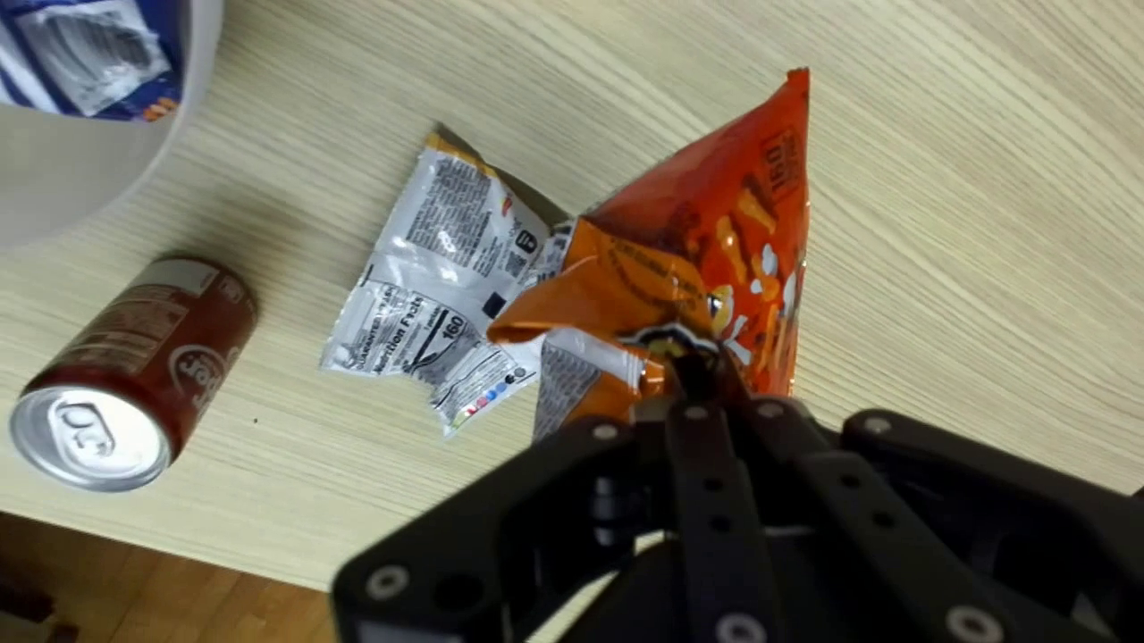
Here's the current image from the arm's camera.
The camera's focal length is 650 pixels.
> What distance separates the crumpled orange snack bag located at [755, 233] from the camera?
0.162 m
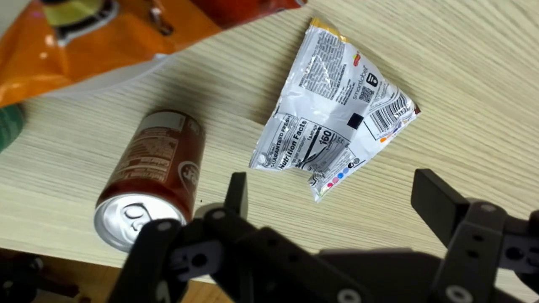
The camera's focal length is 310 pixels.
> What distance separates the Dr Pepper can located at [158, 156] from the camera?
0.199 m
